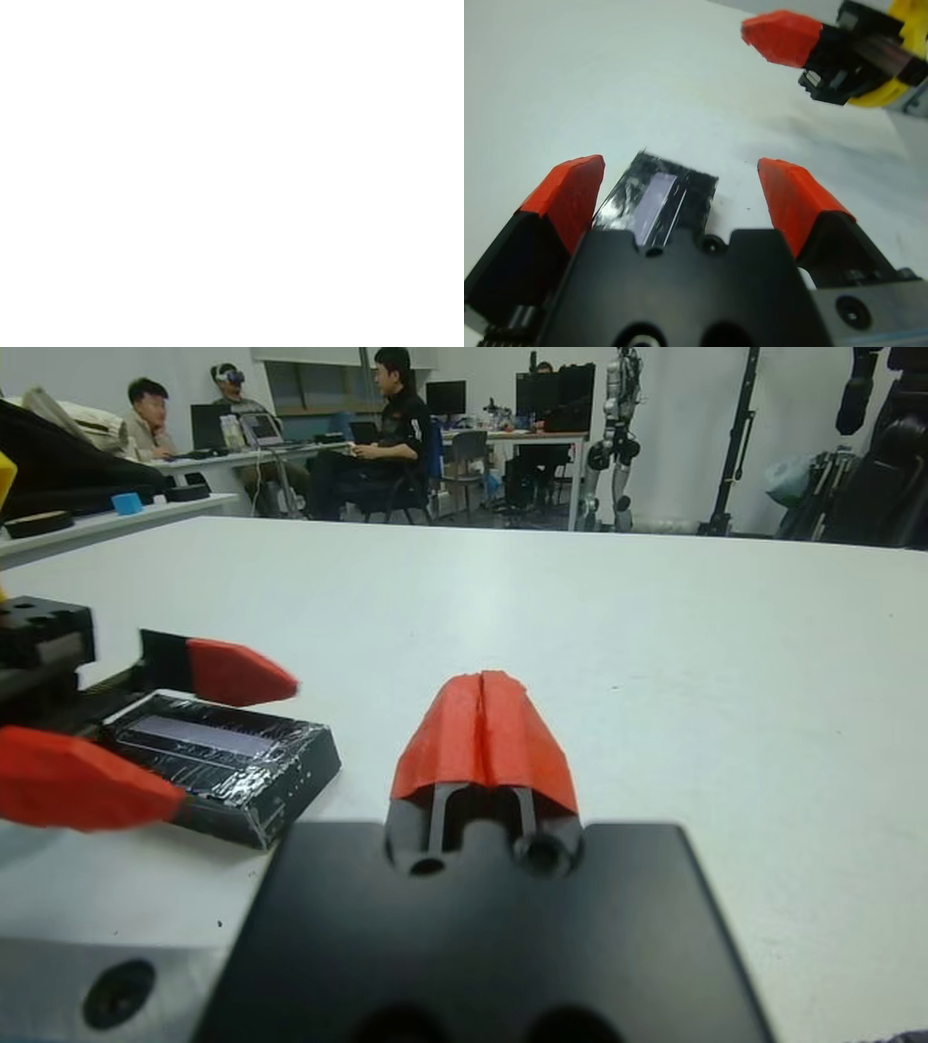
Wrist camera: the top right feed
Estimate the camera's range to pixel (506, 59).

0.386 metres

